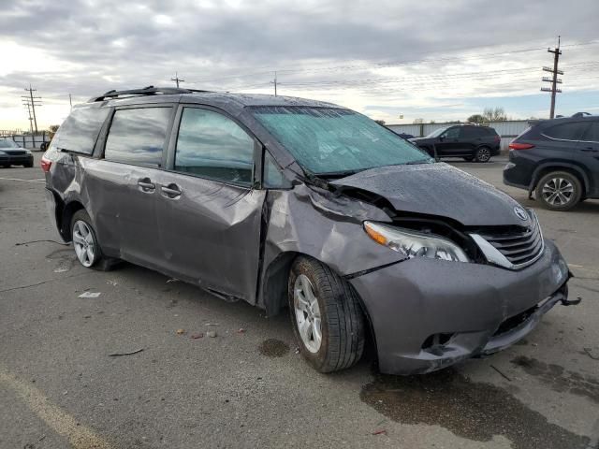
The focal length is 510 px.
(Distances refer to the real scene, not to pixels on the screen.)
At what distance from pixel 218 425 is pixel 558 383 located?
6.50 feet

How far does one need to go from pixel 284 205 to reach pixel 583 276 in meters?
3.49

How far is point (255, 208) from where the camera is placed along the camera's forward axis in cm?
328

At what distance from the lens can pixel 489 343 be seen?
2.77 metres

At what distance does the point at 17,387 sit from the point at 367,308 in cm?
216

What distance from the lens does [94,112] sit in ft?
16.8

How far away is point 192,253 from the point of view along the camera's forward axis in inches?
150

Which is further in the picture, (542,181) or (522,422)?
(542,181)

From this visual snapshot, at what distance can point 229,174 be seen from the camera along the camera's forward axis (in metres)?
3.56

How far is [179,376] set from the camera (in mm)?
3162

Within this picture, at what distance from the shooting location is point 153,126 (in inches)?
168

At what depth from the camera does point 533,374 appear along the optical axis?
3.08 meters

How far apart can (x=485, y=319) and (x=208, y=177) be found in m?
2.12

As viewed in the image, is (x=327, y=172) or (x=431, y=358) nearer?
(x=431, y=358)

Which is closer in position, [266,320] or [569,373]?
[569,373]

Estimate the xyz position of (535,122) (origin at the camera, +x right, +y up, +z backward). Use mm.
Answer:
(4213, 1827, -9016)

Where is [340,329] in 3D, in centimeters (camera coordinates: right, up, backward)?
(23, -60, -286)

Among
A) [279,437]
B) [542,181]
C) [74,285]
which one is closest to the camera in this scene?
[279,437]

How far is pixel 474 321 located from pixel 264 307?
137 centimetres

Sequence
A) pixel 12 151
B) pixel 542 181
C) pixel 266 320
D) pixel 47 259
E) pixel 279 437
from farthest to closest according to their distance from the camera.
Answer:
pixel 12 151 → pixel 542 181 → pixel 47 259 → pixel 266 320 → pixel 279 437

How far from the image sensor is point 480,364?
10.6ft

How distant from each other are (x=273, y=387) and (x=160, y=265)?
1696 millimetres

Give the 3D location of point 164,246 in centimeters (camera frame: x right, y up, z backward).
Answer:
(-109, -18, -409)
